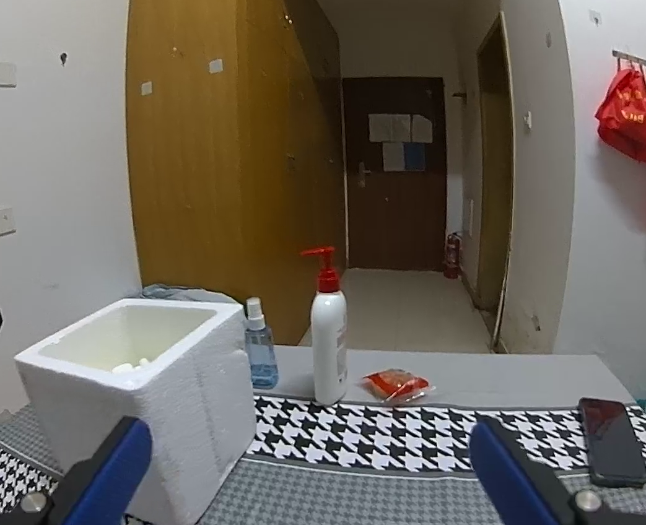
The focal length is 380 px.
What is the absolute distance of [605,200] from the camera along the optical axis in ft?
3.588

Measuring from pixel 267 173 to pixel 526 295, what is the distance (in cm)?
138.7

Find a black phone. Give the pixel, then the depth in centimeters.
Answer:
(612, 439), 31.7 centimeters

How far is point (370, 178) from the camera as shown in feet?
12.756

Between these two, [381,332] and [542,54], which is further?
[381,332]

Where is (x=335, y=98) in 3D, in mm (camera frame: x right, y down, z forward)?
(127, -1588, 3429)

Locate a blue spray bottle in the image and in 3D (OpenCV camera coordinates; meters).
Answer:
(260, 347), at (-0.086, 0.117, 0.509)

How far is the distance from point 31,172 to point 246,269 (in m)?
0.979

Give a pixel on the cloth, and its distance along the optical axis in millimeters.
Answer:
(371,508), 294 millimeters

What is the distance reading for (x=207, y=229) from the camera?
5.179ft

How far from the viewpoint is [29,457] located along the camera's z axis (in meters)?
0.325

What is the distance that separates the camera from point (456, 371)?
53.4 cm

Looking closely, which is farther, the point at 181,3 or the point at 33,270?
the point at 181,3

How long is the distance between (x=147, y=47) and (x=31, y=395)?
5.624 feet

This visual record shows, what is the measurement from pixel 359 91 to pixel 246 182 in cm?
268.5

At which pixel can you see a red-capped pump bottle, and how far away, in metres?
(329,340), 0.447 metres

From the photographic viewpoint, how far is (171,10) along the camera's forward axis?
4.465ft

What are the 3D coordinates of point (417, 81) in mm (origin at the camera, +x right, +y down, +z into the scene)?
(974, -1892, 3528)

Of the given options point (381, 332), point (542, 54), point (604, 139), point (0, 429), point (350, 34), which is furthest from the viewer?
point (350, 34)

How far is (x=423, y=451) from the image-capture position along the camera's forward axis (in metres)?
0.370

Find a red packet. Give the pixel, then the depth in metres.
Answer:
(396, 384), 0.471 metres

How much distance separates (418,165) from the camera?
3.746 m
